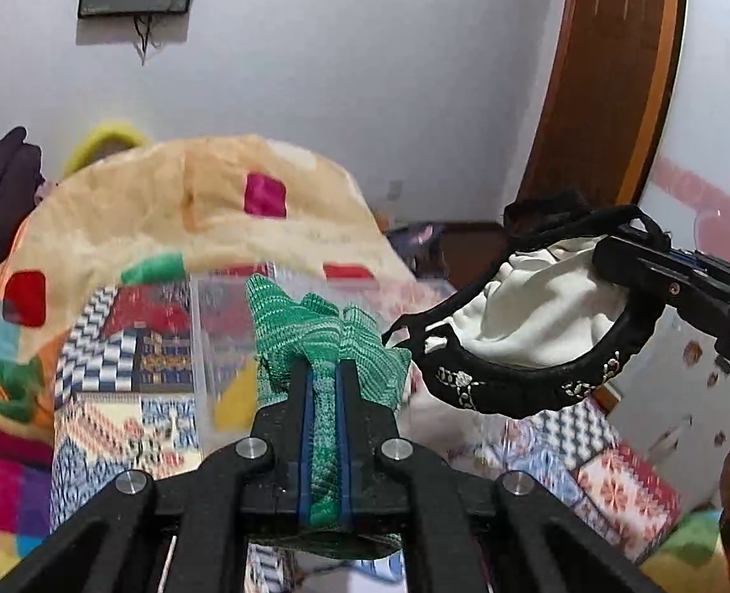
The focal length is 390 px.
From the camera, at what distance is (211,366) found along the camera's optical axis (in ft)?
1.047

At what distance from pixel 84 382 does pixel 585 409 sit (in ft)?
1.692

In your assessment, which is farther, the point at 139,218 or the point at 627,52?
the point at 627,52

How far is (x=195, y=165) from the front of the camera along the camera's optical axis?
0.636 m

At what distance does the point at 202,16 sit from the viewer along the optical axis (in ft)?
3.385

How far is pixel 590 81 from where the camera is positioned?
1615mm

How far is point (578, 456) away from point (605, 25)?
7.214 ft

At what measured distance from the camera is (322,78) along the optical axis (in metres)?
1.394

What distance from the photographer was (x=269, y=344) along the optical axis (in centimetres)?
13.3

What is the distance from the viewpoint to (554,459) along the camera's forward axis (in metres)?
0.323

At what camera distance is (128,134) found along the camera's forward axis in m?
1.135

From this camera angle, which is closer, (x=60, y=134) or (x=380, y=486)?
(x=380, y=486)

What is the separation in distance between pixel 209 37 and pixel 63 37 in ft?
1.814

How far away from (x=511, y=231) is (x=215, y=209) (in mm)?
589

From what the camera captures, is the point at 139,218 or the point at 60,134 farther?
the point at 60,134

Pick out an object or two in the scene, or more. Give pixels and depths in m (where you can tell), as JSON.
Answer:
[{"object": "green knit cloth", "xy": [327, 326], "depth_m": 0.143}, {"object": "heaped patchwork blanket", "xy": [174, 219], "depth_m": 0.600}, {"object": "clear plastic box", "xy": [231, 346]}]

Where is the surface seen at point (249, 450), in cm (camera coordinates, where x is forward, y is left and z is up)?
(7.8, 2.4, -3.4)

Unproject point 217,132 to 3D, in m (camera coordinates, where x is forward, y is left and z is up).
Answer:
(1.331, 0.559, 0.629)
